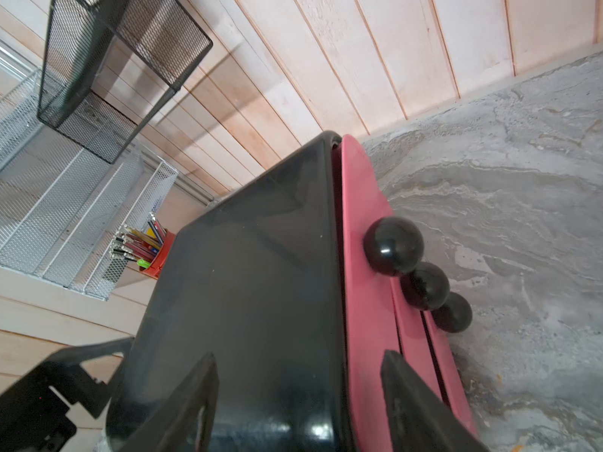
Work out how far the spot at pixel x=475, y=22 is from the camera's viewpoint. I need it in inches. Approximately 12.2 inches.
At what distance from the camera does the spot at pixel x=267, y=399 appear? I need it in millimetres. Approximately 113 millimetres.
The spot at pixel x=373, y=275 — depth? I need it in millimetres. Approximately 137 millimetres.
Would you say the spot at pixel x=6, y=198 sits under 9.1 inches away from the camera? No.
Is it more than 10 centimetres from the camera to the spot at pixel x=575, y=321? Yes.
